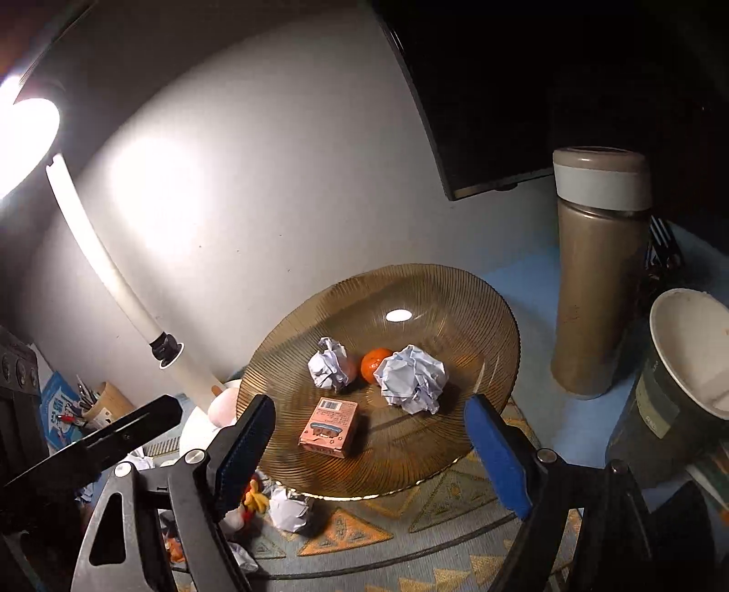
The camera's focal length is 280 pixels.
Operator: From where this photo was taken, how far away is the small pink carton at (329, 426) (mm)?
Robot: 244mm
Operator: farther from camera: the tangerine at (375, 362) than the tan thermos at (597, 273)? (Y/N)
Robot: Y
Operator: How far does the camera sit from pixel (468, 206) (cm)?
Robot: 32.5cm
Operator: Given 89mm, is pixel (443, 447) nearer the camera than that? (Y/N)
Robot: N
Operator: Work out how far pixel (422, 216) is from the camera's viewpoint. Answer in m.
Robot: 0.323m
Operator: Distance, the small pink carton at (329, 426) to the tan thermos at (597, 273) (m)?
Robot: 0.246m
